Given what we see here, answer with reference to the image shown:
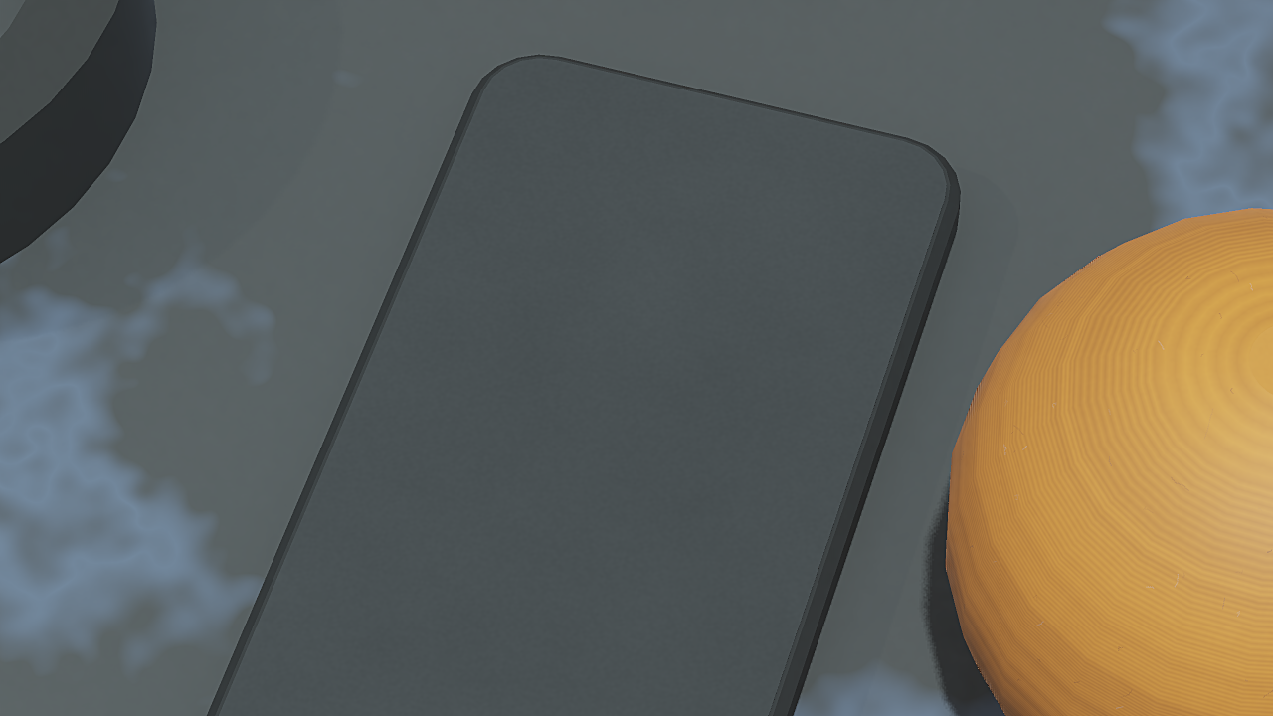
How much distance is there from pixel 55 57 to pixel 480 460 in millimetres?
84

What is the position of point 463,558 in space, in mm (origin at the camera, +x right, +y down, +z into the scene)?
(-23, 26, 552)

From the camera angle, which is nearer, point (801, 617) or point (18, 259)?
point (801, 617)

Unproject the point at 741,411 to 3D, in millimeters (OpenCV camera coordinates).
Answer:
(14, 7, 564)

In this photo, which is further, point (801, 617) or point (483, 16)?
point (483, 16)

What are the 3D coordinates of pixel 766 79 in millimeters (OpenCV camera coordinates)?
(19, -40, 606)

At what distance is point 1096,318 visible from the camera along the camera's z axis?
50.0cm

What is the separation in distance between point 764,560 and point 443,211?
72 millimetres

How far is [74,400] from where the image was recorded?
577mm

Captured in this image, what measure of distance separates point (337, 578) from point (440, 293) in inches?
1.85

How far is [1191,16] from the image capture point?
611 millimetres

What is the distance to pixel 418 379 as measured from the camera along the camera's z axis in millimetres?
568

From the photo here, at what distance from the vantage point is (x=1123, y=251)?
51.3 cm

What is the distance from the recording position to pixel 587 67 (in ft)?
1.96

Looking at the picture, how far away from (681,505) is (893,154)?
6.5 centimetres

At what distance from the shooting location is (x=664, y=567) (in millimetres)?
550

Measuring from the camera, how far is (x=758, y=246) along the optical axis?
579mm

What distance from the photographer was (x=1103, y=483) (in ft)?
1.60

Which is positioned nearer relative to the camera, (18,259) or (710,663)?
(710,663)

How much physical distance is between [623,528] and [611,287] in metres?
0.04

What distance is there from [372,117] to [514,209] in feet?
0.11
